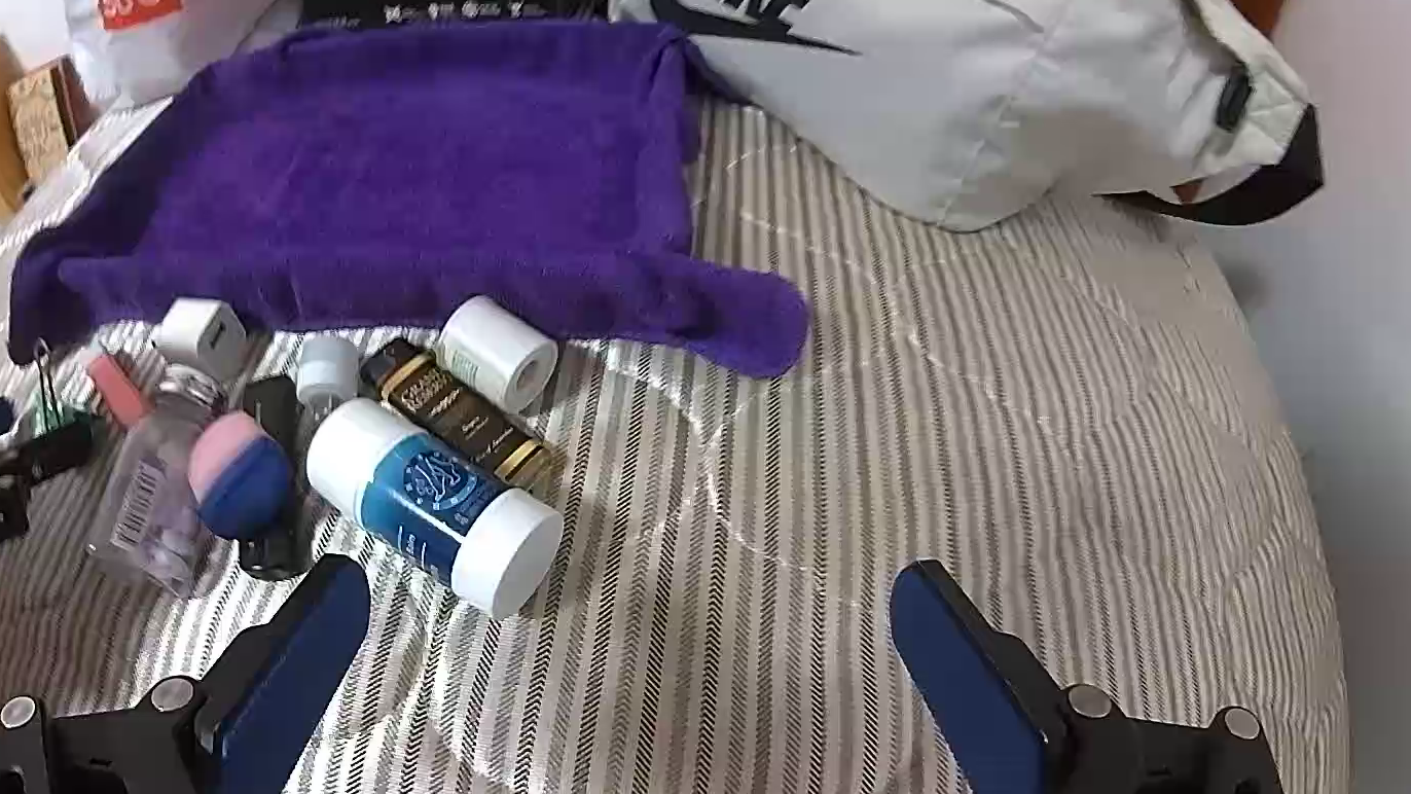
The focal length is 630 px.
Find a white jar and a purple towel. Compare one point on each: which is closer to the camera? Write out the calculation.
White jar: at (499, 348), depth ≈ 20.3 cm
Purple towel: at (411, 178), depth ≈ 29.2 cm
Depths: 20.3 < 29.2
Answer: white jar
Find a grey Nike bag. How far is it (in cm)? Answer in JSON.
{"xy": [926, 55], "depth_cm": 21.8}
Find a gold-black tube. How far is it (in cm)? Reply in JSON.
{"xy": [463, 420], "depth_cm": 20.7}
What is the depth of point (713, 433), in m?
0.215
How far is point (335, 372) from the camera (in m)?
0.207
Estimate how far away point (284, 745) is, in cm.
7.1
